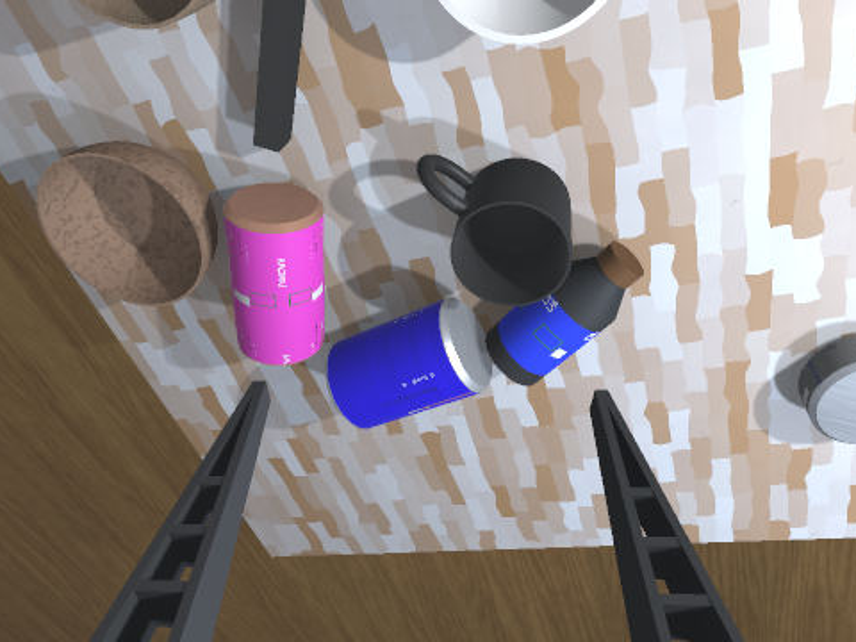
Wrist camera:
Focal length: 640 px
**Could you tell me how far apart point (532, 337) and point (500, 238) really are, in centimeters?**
7

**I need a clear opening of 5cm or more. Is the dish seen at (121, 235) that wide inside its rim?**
yep

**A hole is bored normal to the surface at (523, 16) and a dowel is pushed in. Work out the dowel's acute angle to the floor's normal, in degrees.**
65

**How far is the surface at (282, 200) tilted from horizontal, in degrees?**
90

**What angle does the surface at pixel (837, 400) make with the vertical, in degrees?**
90

